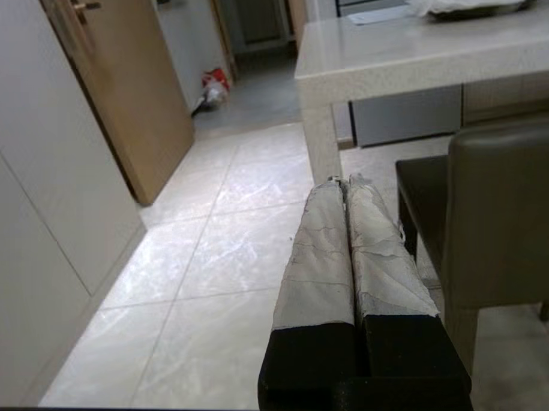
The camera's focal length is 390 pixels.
### Range to point [266, 187]? Measure in m. Just the number.
2.18

### So how far away from us is point [285, 120] in this picture? Measure in m. Just the number.
3.06

### What's the additional depth of point [128, 36] compared with point [90, 79]? Measure in m. Just the number.
0.38

### Going by depth from the camera, is point [217, 204] the nearer one relative to point [188, 392]?
no

### Give me the depth of point [62, 32]. Measure in m. Just the number.
1.86

